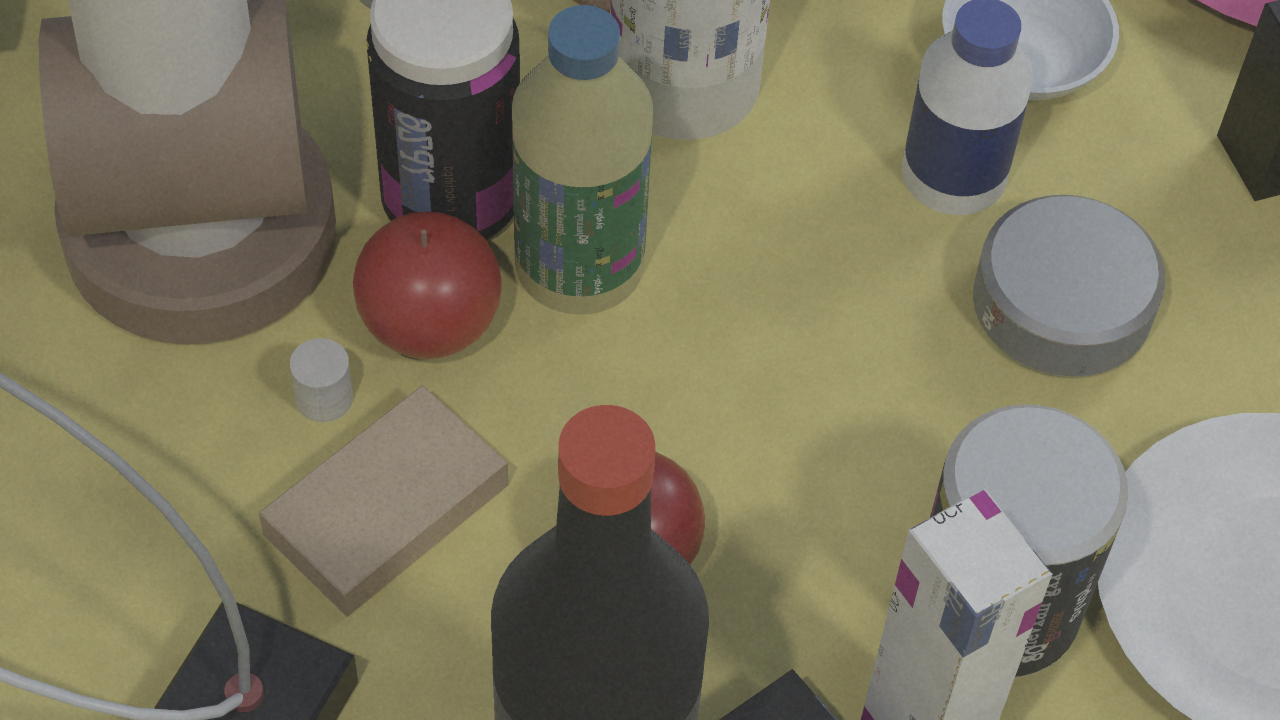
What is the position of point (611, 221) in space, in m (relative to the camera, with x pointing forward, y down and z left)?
(1.091, -0.062, 0.013)

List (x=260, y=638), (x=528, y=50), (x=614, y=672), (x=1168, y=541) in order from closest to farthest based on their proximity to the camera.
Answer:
(x=614, y=672), (x=260, y=638), (x=1168, y=541), (x=528, y=50)

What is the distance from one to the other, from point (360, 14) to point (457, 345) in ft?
0.745

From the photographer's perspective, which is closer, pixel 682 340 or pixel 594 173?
pixel 594 173

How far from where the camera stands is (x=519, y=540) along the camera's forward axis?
3.545 feet

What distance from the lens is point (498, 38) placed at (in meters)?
1.061

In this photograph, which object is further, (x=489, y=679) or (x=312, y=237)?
(x=312, y=237)

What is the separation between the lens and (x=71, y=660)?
1042mm

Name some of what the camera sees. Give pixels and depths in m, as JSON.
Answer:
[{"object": "jar", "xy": [445, 107], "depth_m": 1.071}]

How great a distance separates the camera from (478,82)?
1.069 metres

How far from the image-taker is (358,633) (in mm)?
1053

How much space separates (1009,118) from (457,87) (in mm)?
258

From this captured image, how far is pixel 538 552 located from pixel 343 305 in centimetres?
35.0

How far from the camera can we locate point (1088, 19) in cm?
123.6

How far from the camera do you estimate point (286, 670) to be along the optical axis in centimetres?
101.0

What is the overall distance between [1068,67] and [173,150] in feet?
1.503

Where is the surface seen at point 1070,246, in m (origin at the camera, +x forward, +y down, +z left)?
(1.135, -0.052, -0.199)

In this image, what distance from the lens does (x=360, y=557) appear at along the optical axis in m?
1.049
